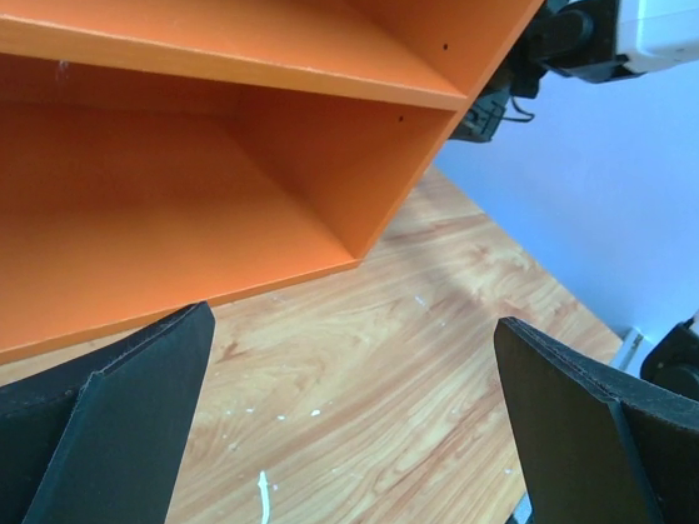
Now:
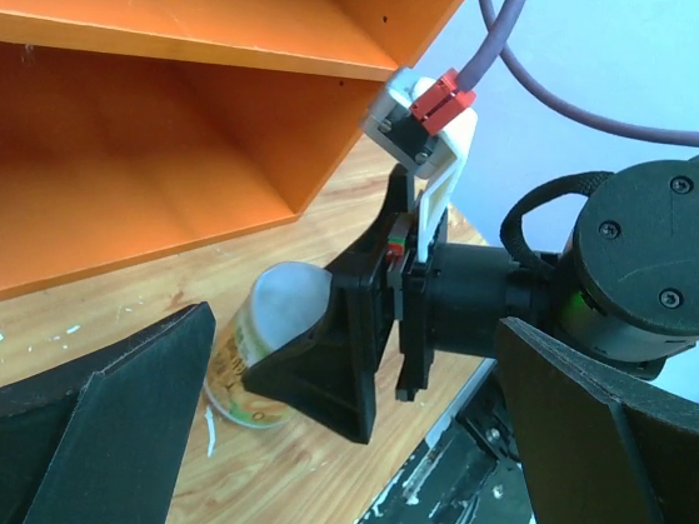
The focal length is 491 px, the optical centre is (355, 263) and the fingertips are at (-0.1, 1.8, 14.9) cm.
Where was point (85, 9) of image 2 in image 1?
[126, 26]
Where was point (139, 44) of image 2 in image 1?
[186, 63]
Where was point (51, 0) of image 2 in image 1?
[90, 16]
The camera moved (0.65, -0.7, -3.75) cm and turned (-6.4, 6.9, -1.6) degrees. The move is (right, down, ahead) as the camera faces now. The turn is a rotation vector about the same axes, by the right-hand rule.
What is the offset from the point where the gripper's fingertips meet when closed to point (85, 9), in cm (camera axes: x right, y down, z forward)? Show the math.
Same point in image 1: (126, 26)
Lens distortion: small
Corrected for the turn = (126, 26) rotated by (6.4, -6.9, 1.6) degrees = (39, -74)
Parallax in y = -74 − 9 = -83 px
Pixels from centre = -74 − 263 = -337 px
Depth = (focal length × move down − pixels from centre × move ahead) ÷ parallax = (491 × (-0.7) − (-337) × (-3.75)) ÷ (-83) = (-343.7 − 1263.75) ÷ (-83) = -1607.45 ÷ (-83) = 19.4 cm
Right of the camera ≈ -10.9 cm
Down from the camera ≈ -10.3 cm
From the fingertips = (right, down, depth) − fingertips = (-10.9, -10.3, 19.4) − (-0.1, 1.8, 14.9) = (-10.8, -12.1, 4.5) cm
If I closed now, would that point be between the fingertips? no
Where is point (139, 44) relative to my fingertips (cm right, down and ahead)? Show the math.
Same point in image 1: (186, 63)
Lens distortion: small
Corrected for the turn = (186, 63) rotated by (6.4, -6.9, 1.6) degrees = (112, -23)
Parallax in y = -23 − 44 = -67 px
Pixels from centre = -23 − 263 = -286 px
Depth = (focal length × move down − pixels from centre × move ahead) ÷ parallax = (491 × (-0.7) − (-286) × (-3.75)) ÷ (-67) = (-343.7 − 1072.5) ÷ (-67) = -1416.2 ÷ (-67) = 21.1 cm
Right of the camera ≈ -9.4 cm
Down from the camera ≈ -9.5 cm
From the fingertips = (right, down, depth) − fingertips = (-9.4, -9.5, 21.1) − (-0.1, 1.8, 14.9) = (-9.3, -11.3, 6.2) cm
If I closed now, would that point be between the fingertips? no
